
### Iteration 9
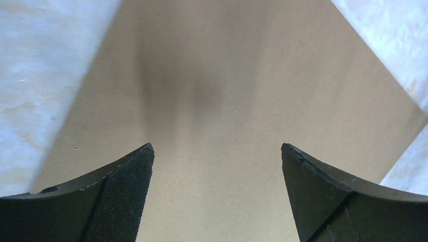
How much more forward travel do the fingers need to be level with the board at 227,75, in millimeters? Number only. 68
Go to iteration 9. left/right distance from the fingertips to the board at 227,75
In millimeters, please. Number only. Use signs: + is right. +8

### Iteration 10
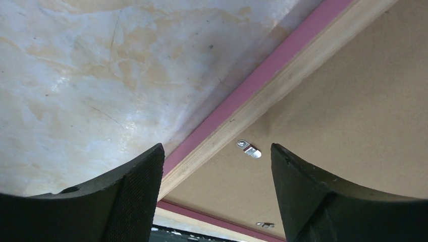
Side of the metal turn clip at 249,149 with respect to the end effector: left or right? right
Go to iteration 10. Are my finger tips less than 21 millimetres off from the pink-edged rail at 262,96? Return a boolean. false
